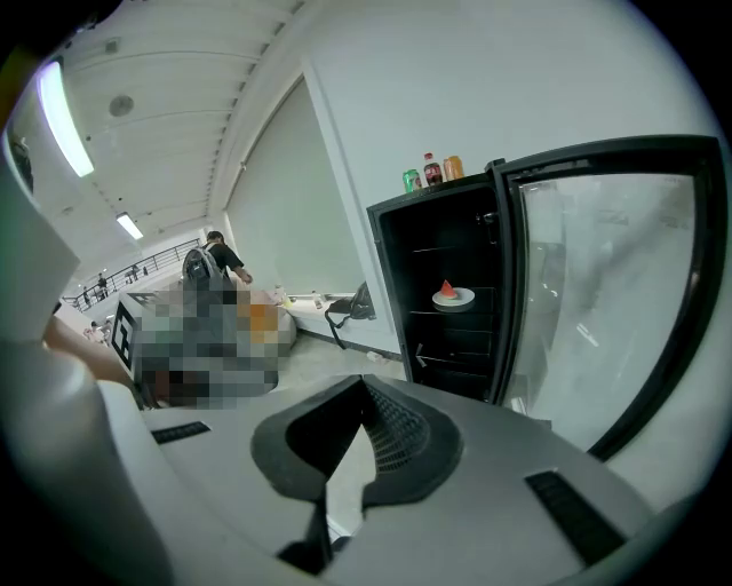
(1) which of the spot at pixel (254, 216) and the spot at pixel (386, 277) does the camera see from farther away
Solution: spot at pixel (254, 216)
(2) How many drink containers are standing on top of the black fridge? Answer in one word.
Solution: Three
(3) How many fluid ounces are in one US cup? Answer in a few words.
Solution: Eight fluid ounces
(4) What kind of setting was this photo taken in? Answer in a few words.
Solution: A large indoor room with white walls
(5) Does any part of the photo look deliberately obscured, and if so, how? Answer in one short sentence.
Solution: Yes, an area on the left is pixelated into coarse blocks.
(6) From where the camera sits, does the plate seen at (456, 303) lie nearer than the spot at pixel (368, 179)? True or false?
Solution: true
